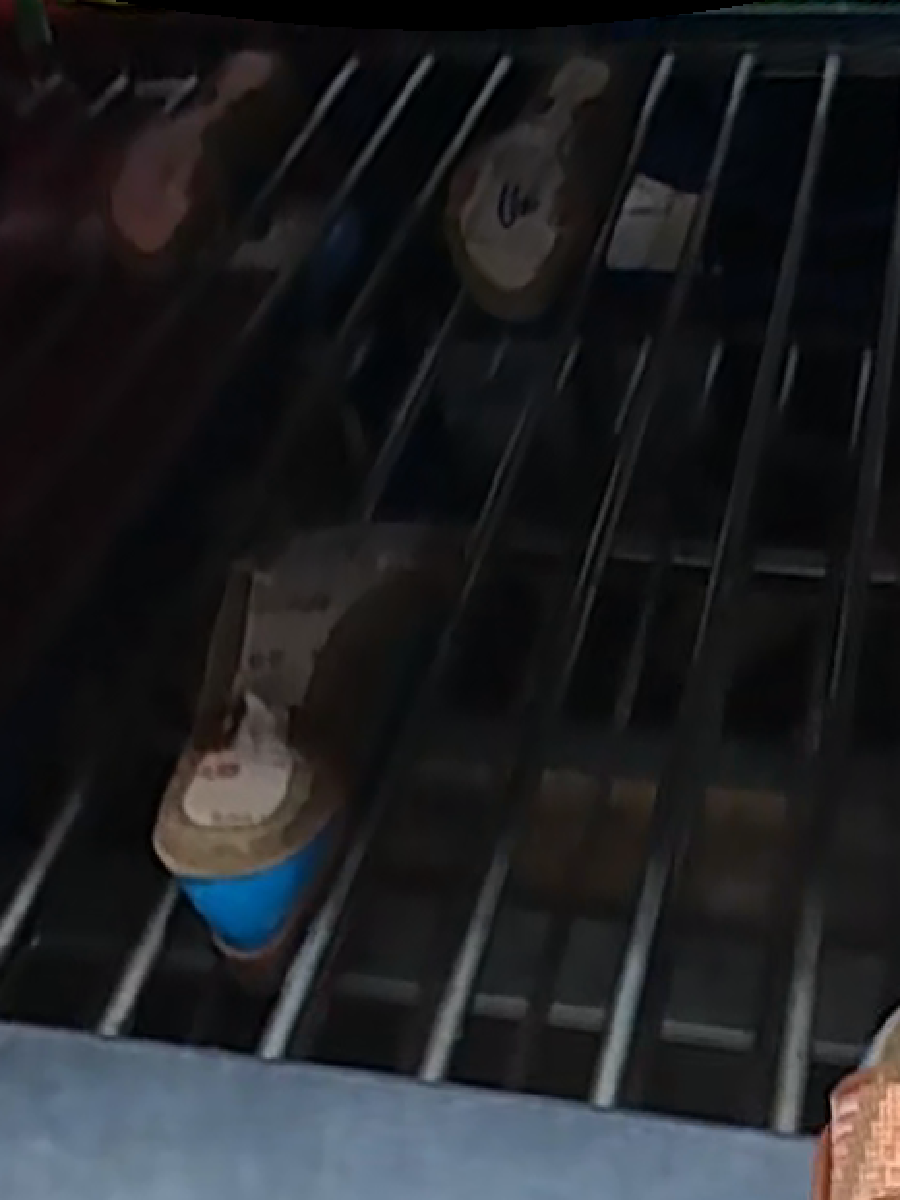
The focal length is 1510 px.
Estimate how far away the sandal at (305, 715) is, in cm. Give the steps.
Edges: (417, 524), (223, 956)
Real span ≈ 20.2 cm
Span in pixels = sqrt((417 - 223)^2 + (956 - 524)^2) = 474 px
Distance from the camera = focal length * real span / span in pixels = 1510 * 20.2 / 474 = 64.4 cm
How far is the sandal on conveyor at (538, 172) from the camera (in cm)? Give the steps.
Edges: (568, 59), (522, 321)
Real span ≈ 17.1 cm
Span in pixels = sqrt((568 - 522)^2 + (321 - 59)^2) = 266 px
Distance from the camera = focal length * real span / span in pixels = 1510 * 17.1 / 266 = 97.1 cm
